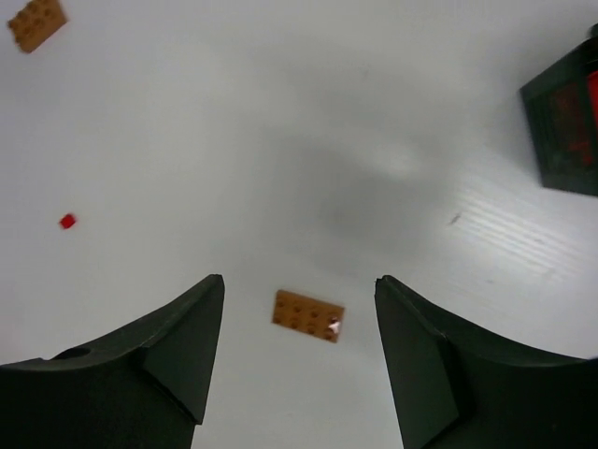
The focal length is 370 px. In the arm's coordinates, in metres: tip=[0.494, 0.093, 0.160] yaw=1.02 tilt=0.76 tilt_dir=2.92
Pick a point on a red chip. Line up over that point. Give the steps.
Red chip: at (67, 222)
Spot straight below the gripper: (361, 226)
Offset right in the picture ≈ -0.327 m
Offset up in the picture ≈ -0.005 m
Picture right, in the arm's axes = (cos(yaw), sin(yaw)) = (cos(1.02), sin(1.02)) = (0.523, 0.852)
Picture up, in the arm's axes = (-sin(yaw), cos(yaw)) = (-0.852, 0.523)
Move = offset right × picture right + offset up × picture up = -0.327 × (0.523, 0.852) + (-0.005) × (-0.852, 0.523) = (-0.167, -0.281) m
Goal = tip + move = (0.494, 0.093) + (-0.167, -0.281) = (0.327, -0.188) m
Length of the move = √((-0.167)² + (-0.281)²) = 0.327 m
Already lined up (within 0.02 m)? 0.327 ≥ 0.02, so no
